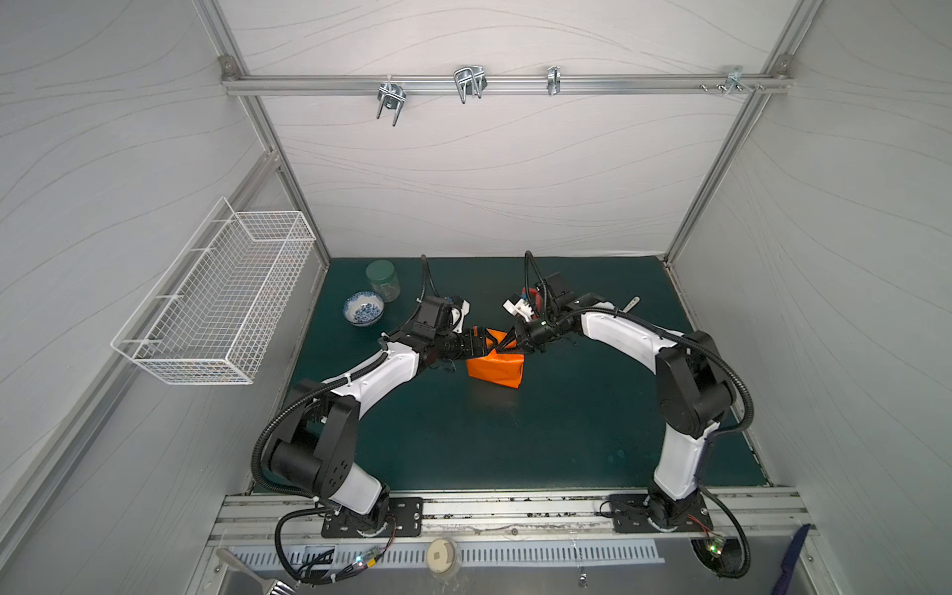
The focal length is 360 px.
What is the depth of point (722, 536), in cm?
73.0
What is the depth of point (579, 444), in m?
0.86
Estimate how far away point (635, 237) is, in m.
1.22
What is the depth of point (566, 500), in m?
0.78
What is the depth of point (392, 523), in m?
0.74
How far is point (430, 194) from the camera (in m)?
1.09
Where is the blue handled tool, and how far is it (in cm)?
(787, 565), 70.3 cm
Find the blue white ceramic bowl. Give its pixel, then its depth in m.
(363, 308), 1.095 m
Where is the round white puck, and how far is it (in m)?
(441, 552), 0.620 m
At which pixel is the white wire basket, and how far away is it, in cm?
(202, 320), 68.2 cm
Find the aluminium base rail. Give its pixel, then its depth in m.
(239, 519), 0.760 m
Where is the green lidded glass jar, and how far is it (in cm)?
(382, 274), 105.6 cm
